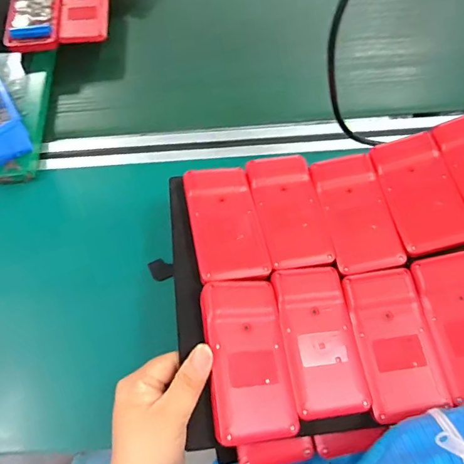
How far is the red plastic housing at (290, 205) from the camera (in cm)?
40.0
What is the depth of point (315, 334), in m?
0.343
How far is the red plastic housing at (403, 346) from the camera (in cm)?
35.3
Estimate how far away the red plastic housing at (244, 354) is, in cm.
33.4
